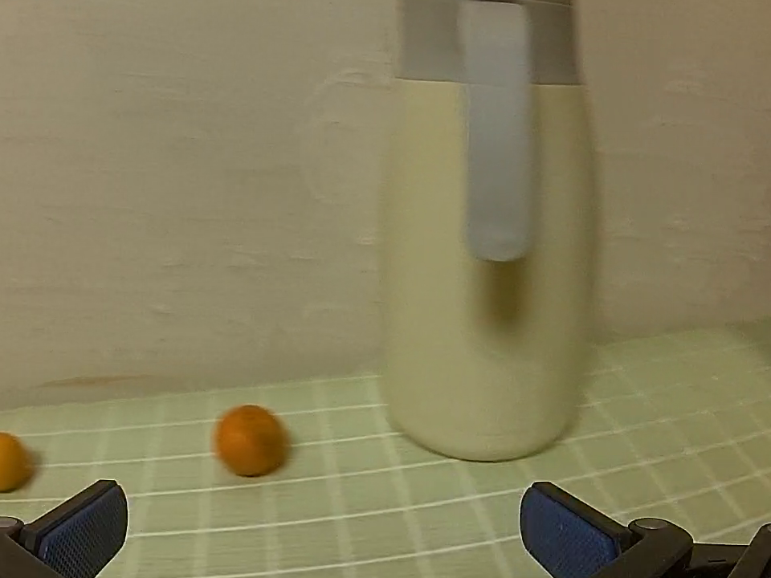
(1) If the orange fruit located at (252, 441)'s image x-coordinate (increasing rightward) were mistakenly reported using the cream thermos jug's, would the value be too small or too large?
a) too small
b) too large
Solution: b)
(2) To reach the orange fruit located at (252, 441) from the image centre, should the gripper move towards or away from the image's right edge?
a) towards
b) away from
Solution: b)
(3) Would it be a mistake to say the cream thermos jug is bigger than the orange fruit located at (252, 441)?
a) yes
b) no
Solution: b)
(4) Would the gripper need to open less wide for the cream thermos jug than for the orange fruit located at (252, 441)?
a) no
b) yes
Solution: a)
